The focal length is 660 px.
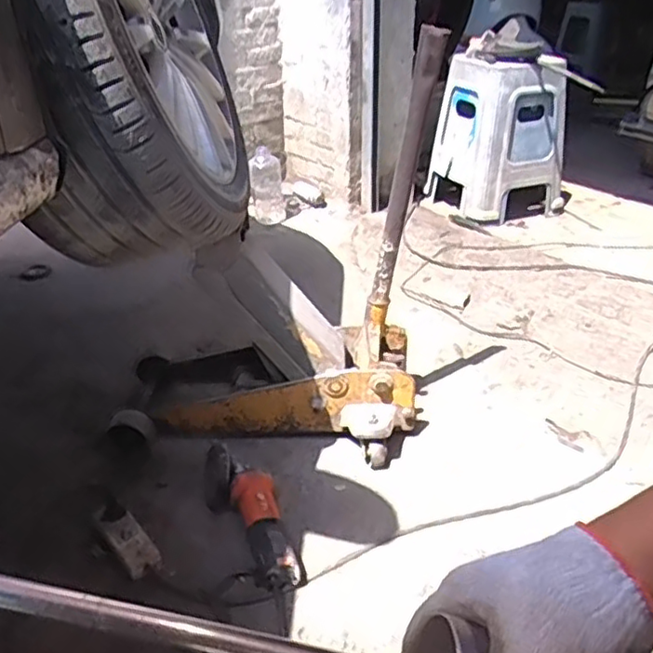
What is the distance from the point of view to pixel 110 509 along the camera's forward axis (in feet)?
3.521

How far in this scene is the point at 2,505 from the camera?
110.2cm

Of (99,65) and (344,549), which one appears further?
(344,549)

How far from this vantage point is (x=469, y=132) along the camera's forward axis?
2199mm

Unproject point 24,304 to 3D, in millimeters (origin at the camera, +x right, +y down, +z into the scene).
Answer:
(-839, -61, 1825)

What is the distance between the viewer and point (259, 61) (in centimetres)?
236.1

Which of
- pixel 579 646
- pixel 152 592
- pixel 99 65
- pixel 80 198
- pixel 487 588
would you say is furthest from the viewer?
pixel 152 592

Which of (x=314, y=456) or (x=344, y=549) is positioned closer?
(x=344, y=549)

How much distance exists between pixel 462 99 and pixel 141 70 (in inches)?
65.60

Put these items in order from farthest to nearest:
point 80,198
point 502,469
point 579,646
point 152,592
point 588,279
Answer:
point 588,279 → point 502,469 → point 152,592 → point 80,198 → point 579,646

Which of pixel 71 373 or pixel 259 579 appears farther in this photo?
pixel 71 373

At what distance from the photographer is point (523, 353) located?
58.11 inches

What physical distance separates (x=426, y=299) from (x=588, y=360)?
44.3 cm

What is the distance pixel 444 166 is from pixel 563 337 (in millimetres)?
1061

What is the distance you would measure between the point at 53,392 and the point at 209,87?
0.684m

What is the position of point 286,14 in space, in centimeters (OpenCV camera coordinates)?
(-14.2, -111.7, 235.0)

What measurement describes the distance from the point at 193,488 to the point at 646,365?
37.56 inches

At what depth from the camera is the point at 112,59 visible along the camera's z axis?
71.2 cm

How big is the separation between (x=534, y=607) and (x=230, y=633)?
13.9 cm

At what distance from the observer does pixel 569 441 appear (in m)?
1.230

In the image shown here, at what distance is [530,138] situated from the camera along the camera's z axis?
2.124 m

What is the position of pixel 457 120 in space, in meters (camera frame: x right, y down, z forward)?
(0.449, -0.708, 2.254)

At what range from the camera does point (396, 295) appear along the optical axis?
1708 mm
